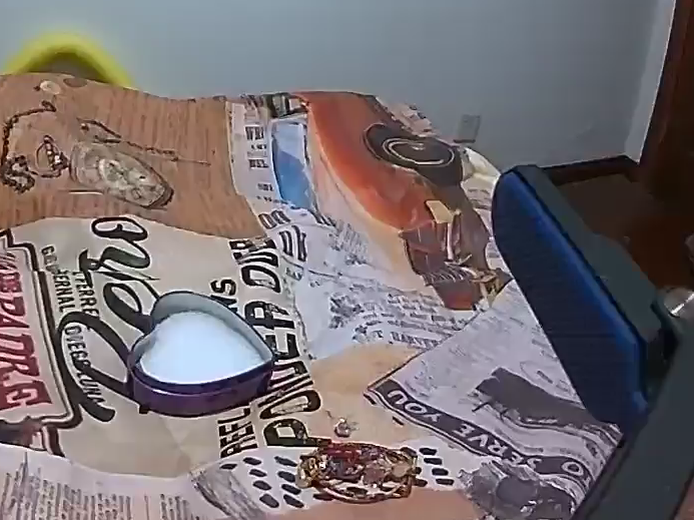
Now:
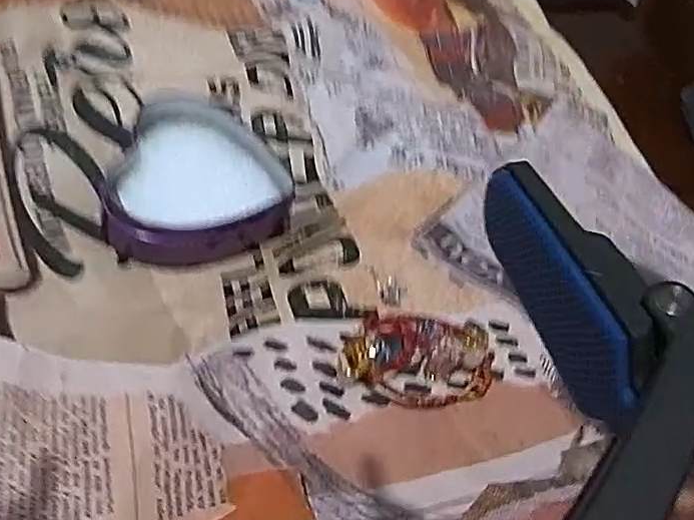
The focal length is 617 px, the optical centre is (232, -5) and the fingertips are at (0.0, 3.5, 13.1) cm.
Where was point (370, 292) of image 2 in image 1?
[326, 428]
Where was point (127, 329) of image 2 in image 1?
[147, 455]
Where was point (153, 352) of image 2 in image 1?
[166, 469]
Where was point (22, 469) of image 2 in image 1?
out of view
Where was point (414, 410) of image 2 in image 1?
[351, 503]
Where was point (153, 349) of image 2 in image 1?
[166, 467]
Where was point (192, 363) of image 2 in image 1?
[193, 475]
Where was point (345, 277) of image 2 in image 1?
[309, 418]
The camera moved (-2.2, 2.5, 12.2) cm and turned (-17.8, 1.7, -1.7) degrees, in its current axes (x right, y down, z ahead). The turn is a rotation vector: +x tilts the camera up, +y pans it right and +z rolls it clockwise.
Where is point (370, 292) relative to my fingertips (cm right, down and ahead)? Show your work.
In image 1: (326, 428)
Lens distortion: too large to triangulate
Estimated depth ≈ 25.7 cm
Right of the camera ≈ 6.4 cm
Down from the camera ≈ 13.7 cm
Offset = (right, down, depth) - fingertips = (6.4, 13.7, 25.7) - (0.0, 3.5, 13.1) = (6.4, 10.2, 12.6) cm
Between the fingers? no
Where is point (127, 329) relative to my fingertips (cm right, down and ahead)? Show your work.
In image 1: (147, 455)
Lens distortion: too large to triangulate
Estimated depth ≈ 24.8 cm
Right of the camera ≈ -4.8 cm
Down from the camera ≈ 15.2 cm
Offset = (right, down, depth) - fingertips = (-4.8, 15.2, 24.8) - (0.0, 3.5, 13.1) = (-4.8, 11.7, 11.7) cm
Between the fingers? no
